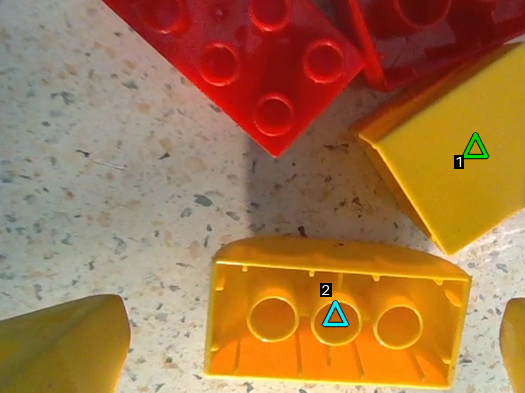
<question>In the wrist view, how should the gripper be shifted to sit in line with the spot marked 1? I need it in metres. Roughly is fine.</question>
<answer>right 0.03, up 0.03</answer>
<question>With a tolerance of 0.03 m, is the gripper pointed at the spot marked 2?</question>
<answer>Yep</answer>
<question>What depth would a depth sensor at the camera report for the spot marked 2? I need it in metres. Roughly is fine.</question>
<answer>0.11</answer>
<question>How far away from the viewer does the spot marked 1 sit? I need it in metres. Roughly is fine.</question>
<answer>0.09</answer>
